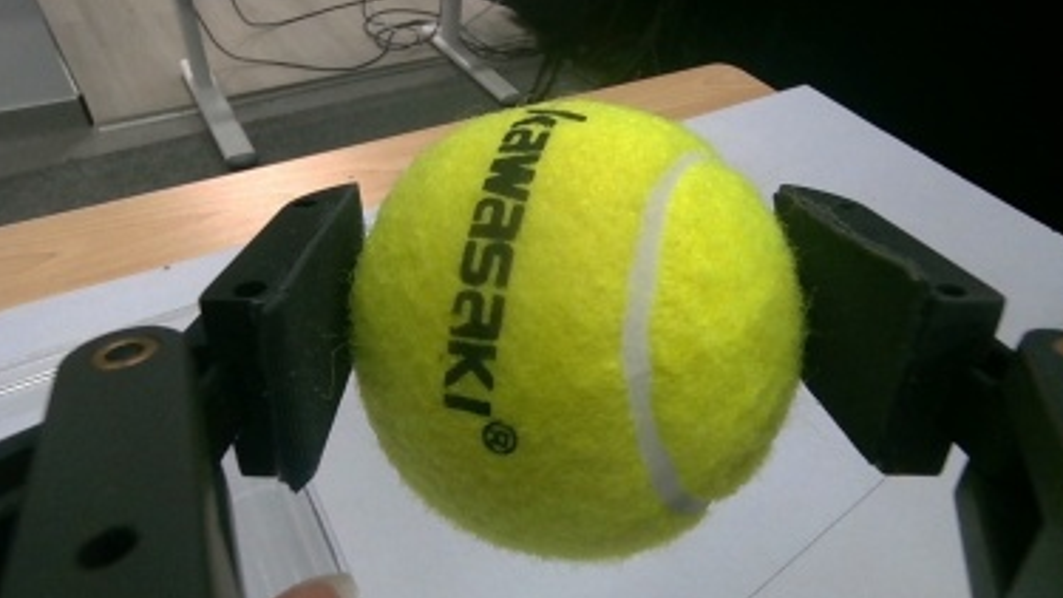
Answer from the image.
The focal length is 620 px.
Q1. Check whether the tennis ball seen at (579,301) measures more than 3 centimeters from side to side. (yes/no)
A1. Yes.

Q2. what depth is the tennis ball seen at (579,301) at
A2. 7.6 centimeters.

